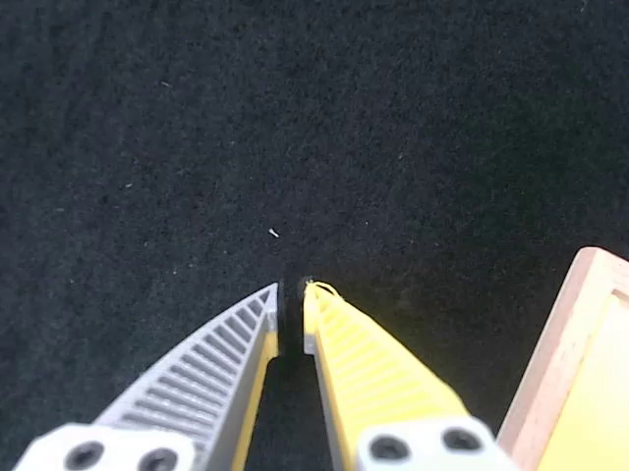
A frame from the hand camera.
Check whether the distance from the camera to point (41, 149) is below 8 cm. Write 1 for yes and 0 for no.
0
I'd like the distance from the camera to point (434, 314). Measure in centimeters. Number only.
13.9
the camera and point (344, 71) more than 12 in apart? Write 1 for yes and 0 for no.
0
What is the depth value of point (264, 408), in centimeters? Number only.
13.4
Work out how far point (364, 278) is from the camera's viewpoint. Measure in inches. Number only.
5.4
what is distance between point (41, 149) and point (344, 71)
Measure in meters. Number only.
0.094
